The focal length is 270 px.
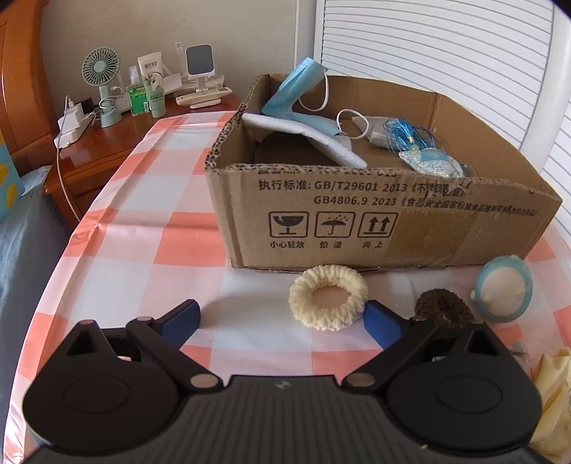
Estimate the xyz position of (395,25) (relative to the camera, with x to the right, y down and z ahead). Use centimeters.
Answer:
(26.0, -49.2, 42.7)

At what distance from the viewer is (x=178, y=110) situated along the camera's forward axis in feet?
1.728

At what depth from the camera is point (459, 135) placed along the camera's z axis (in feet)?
0.835

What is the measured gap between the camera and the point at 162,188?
0.754 feet

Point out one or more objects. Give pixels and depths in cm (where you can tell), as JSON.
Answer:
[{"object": "open brown cardboard box", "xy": [357, 214], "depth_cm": 13.0}, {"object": "pink-and-white checked tablecloth", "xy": [143, 228], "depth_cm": 19.2}, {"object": "round blue-and-white soft toy", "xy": [503, 291], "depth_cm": 11.7}, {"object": "dark brown knitted ring", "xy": [444, 309]}]

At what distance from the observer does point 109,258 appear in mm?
171

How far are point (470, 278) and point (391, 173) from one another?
11.9cm

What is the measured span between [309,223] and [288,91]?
0.659ft

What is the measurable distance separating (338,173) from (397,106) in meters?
0.272

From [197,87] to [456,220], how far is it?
2.247 feet

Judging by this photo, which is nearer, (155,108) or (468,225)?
(468,225)

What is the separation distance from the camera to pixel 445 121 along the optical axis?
0.282m

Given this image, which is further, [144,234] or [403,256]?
[144,234]

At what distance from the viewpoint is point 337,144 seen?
17.3cm

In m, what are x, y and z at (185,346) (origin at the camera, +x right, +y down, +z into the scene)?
(-0.055, 0.061, 0.134)

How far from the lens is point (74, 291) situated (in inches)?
5.86

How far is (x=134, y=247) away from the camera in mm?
180
